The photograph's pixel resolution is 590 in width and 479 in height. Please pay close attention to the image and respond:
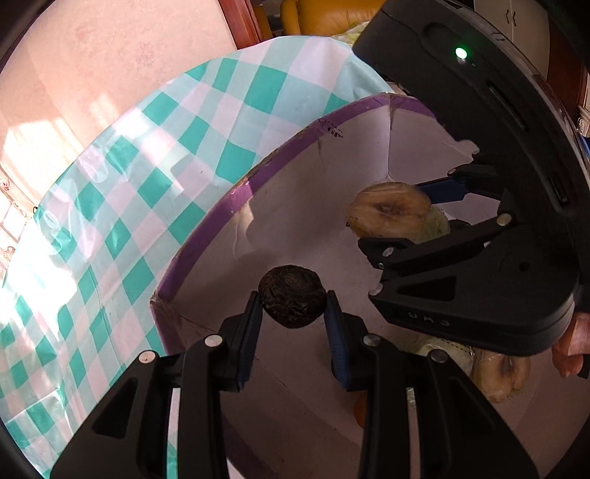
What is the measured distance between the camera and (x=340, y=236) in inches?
8.81

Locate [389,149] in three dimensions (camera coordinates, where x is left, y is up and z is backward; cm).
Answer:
(-10.0, 9.7, -20.8)

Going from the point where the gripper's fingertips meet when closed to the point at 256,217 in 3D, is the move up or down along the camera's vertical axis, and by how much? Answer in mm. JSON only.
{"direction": "up", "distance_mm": 50}

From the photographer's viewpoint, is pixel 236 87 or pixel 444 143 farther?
pixel 236 87

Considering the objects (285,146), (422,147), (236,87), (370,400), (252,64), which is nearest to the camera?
(370,400)

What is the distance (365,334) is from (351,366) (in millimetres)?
16

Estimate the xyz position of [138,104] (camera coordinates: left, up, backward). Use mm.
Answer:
(297, 264, -296)

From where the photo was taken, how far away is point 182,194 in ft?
1.04

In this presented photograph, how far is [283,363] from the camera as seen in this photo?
17.3 cm

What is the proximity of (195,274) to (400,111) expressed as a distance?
208mm

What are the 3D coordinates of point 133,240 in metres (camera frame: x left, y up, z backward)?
(0.260, 0.004, -0.301)

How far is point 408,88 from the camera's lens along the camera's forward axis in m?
0.04

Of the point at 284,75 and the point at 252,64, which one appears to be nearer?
the point at 284,75

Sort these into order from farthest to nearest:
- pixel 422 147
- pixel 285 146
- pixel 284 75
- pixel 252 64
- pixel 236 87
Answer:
1. pixel 236 87
2. pixel 252 64
3. pixel 284 75
4. pixel 422 147
5. pixel 285 146

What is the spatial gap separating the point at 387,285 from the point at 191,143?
365mm

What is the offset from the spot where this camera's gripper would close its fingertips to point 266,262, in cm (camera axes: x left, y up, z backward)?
(2.1, 2.0, -4.0)

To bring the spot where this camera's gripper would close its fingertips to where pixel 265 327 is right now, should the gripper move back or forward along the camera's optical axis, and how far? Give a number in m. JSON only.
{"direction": "forward", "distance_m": 0.063}

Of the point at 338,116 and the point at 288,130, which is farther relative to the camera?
the point at 288,130

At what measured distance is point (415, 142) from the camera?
7.08 inches

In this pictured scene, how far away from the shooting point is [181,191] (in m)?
0.32

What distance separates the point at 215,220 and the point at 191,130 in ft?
0.98

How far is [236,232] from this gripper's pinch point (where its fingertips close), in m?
0.05

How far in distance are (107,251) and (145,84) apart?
54.6 cm

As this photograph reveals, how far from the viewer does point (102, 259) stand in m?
0.30

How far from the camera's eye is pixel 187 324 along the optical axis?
0.12m

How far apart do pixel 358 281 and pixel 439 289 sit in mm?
131

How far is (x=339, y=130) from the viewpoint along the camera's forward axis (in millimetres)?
162
